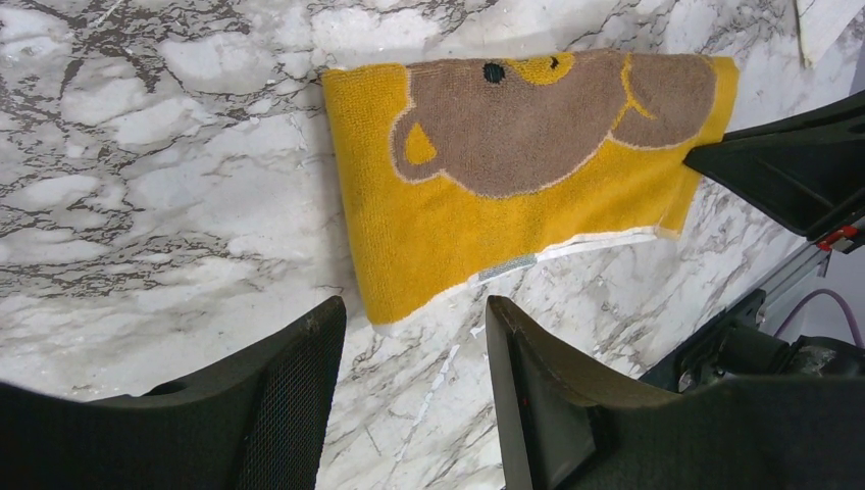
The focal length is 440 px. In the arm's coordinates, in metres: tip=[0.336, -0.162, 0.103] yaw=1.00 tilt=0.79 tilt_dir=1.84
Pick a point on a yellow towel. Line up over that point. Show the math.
Yellow towel: pixel (509, 157)
Spot straight below the gripper: (319, 240)
Offset right in the image ≈ 0.104 m
Offset up in the image ≈ 0.037 m
Image right, in the arm's axes = (cos(yaw), sin(yaw)) = (cos(1.00), sin(1.00)) = (0.540, 0.841)
Image up, in the arm's axes = (-sin(yaw), cos(yaw)) = (-0.841, 0.540)
Move = offset right × image right + offset up × image up = 0.104 × (0.540, 0.841) + 0.037 × (-0.841, 0.540) = (0.025, 0.107) m
Goal = tip + move = (0.336, -0.162) + (0.025, 0.107) = (0.361, -0.055) m
Distance to move = √(0.025² + 0.107²) = 0.110 m
Lined up before the move (within 0.02 m)? 0.110 ≥ 0.02, so no
